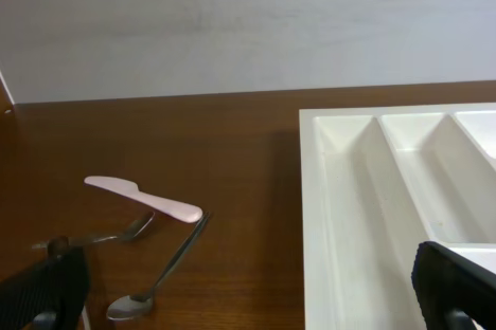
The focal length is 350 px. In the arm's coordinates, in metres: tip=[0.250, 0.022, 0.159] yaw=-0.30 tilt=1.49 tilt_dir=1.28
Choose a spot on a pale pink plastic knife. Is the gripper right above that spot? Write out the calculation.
Pale pink plastic knife: pixel (182, 212)
Spot straight below the gripper: below the picture
Gap right in the picture ≈ -0.087 m
Gap up in the picture ≈ 0.207 m
Picture right, in the arm's axes = (cos(yaw), sin(yaw)) = (cos(-0.30), sin(-0.30)) = (0.955, -0.296)
Picture up, in the arm's axes = (-sin(yaw), cos(yaw)) = (0.296, 0.955)
Move = gap right · picture right + gap up · picture up = -0.087 · (0.955, -0.296) + 0.207 · (0.296, 0.955) = (-0.022, 0.223) m
Goal = tip + move = (0.250, 0.022) + (-0.022, 0.223) = (0.228, 0.245) m
Distance to move = √((-0.022)² + 0.223²) = 0.224 m
Lined up (within 0.02 m)? 0.224 ≥ 0.02, so no
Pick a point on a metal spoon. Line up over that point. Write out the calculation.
Metal spoon: pixel (130, 307)
Spot straight below the gripper: below the picture
Gap right in the picture ≈ -0.108 m
Gap up in the picture ≈ 0.099 m
Picture right, in the arm's axes = (cos(yaw), sin(yaw)) = (cos(-0.30), sin(-0.30)) = (0.955, -0.296)
Picture up, in the arm's axes = (-sin(yaw), cos(yaw)) = (0.296, 0.955)
Move = gap right · picture right + gap up · picture up = -0.108 · (0.955, -0.296) + 0.099 · (0.296, 0.955) = (-0.074, 0.127) m
Goal = tip + move = (0.250, 0.022) + (-0.074, 0.127) = (0.176, 0.149) m
Distance to move = √((-0.074)² + 0.127²) = 0.147 m
Lined up before moving (within 0.02 m)? 0.147 ≥ 0.02, so no
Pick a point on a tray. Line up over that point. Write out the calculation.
Tray: pixel (462, 176)
Spot straight below the gripper: below the picture
Gap right in the picture ≈ 0.203 m
Gap up in the picture ≈ 0.219 m
Picture right, in the arm's axes = (cos(yaw), sin(yaw)) = (cos(-0.30), sin(-0.30)) = (0.955, -0.296)
Picture up, in the arm's axes = (-sin(yaw), cos(yaw)) = (0.296, 0.955)
Move = gap right · picture right + gap up · picture up = 0.203 · (0.955, -0.296) + 0.219 · (0.296, 0.955) = (0.259, 0.149) m
Goal = tip + move = (0.250, 0.022) + (0.259, 0.149) = (0.509, 0.171) m
Distance to move = √(0.259² + 0.149²) = 0.299 m
Lined up before moving (within 0.02 m)? 0.299 ≥ 0.02, so no
